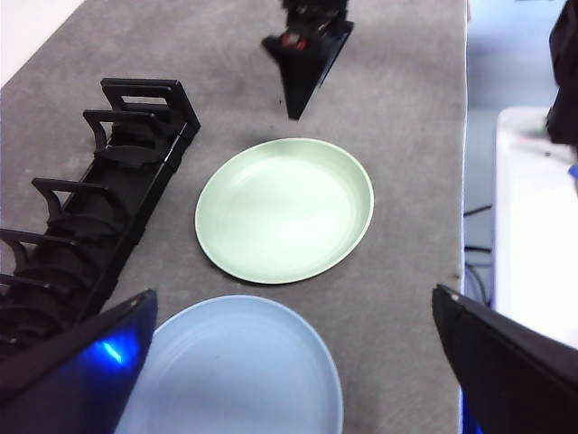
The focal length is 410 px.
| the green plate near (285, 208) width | 7.9 inches |
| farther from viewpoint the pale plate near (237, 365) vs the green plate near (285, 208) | The green plate |
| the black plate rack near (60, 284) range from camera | 16.9 inches |
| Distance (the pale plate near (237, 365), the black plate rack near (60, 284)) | 8.2 inches |
